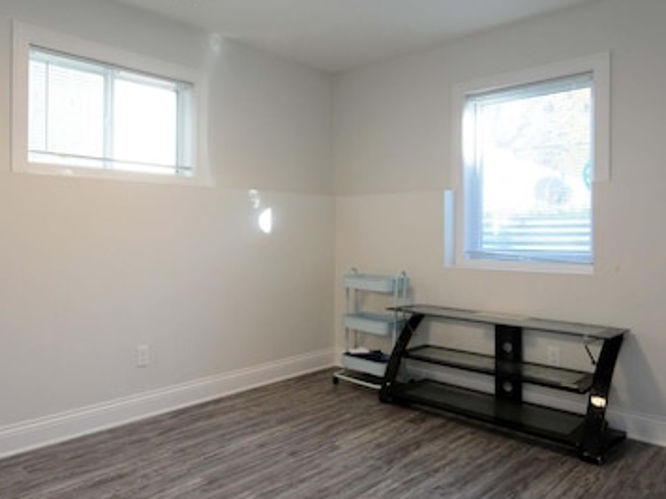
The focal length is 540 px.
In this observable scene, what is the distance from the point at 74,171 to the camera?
9.75 feet

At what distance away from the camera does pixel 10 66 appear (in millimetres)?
2702

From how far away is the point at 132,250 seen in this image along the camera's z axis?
326cm

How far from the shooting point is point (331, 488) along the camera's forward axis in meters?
2.54

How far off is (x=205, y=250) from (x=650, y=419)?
287 centimetres

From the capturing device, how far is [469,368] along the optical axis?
3.52 m

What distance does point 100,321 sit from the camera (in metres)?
3.12

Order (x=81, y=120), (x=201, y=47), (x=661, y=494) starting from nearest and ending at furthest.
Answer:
(x=661, y=494), (x=81, y=120), (x=201, y=47)

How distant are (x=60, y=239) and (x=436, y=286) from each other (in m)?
2.61

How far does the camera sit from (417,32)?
149 inches

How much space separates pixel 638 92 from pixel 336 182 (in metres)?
2.36

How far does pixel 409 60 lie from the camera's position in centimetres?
425

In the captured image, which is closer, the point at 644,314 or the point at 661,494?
the point at 661,494

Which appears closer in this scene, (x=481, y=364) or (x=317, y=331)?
(x=481, y=364)

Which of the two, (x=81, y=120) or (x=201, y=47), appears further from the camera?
(x=201, y=47)

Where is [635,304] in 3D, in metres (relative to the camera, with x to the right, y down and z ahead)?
(1.72, 0.31, 3.27)

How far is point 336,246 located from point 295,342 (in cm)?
92

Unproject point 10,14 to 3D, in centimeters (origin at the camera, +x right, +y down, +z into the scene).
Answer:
(-173, -126, 270)

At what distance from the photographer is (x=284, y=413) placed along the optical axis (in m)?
3.52

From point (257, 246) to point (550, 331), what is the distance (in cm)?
207

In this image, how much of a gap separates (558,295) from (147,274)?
103 inches

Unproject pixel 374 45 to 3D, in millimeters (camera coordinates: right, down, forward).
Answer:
(301, -1546, 4056)

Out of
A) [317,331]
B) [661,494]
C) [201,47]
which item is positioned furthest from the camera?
[317,331]
